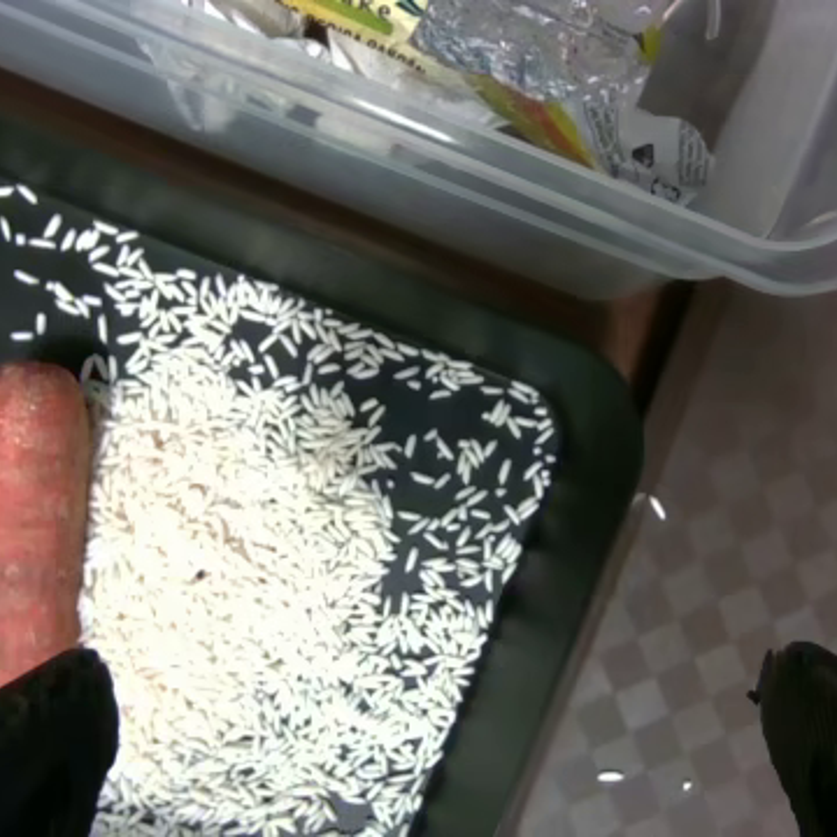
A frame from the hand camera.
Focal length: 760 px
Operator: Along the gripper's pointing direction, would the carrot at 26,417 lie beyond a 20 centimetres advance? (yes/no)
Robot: No.
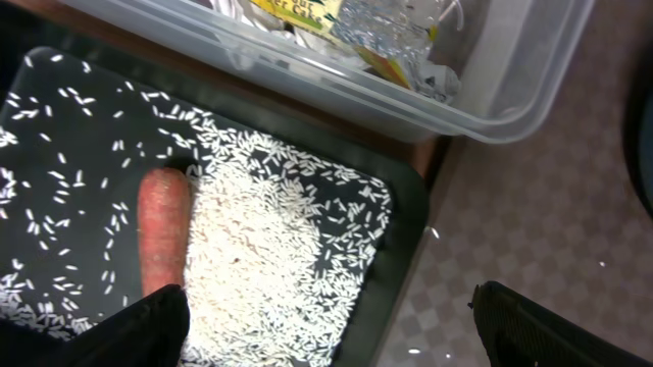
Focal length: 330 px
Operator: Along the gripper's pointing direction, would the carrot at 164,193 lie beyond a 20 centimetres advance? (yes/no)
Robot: No.
